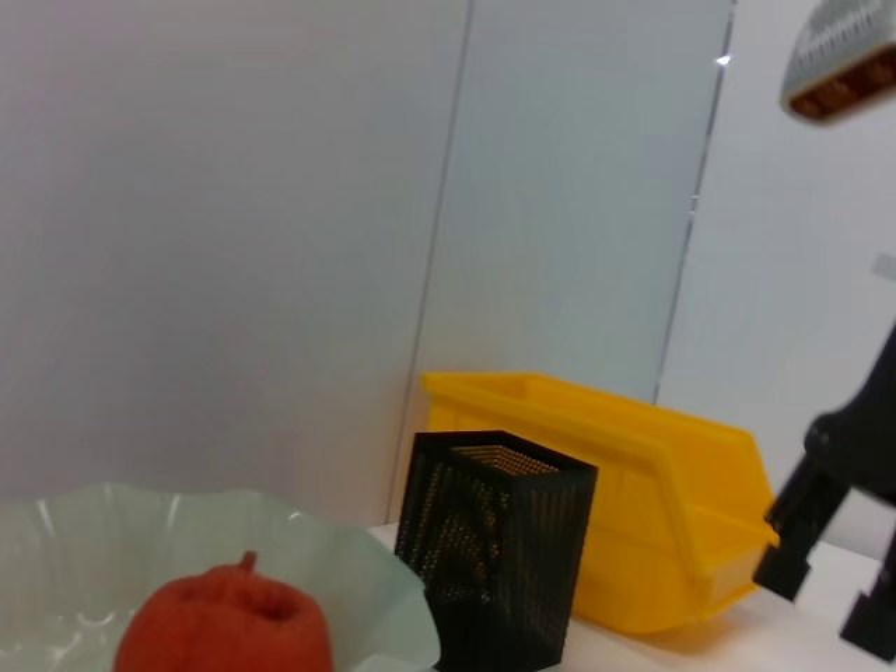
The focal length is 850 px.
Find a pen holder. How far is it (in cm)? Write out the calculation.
Location: (490, 567)
Endpoints: (396, 537), (579, 571)
Apparent size = √((579 − 396)² + (571 − 537)²) = 186 px
True size ≈ 9.7 cm
Depth = focal length × true size ÷ apparent size = 850 × 9.7 ÷ 186 = 44.3 cm
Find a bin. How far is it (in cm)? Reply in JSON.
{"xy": [616, 490], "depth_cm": 49.8}
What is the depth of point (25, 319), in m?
0.403
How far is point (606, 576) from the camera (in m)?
0.506
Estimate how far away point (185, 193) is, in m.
0.453
